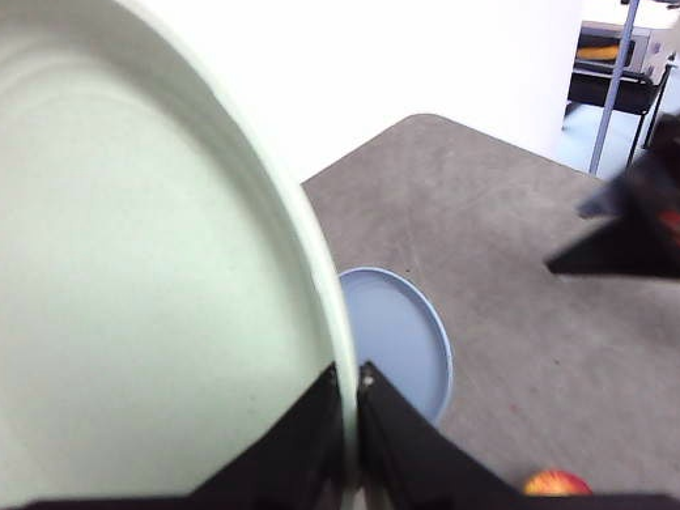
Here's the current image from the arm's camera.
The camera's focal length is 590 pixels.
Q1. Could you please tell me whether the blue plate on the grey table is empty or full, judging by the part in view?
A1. It looks empty

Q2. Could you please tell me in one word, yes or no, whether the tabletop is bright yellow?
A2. No

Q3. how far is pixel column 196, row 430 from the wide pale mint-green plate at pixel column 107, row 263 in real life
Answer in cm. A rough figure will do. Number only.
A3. 5

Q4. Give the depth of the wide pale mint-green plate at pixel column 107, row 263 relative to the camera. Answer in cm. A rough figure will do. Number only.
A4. 17

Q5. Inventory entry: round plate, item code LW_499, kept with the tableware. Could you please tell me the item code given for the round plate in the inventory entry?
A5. LW_499

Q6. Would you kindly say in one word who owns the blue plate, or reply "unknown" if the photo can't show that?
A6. Unknown

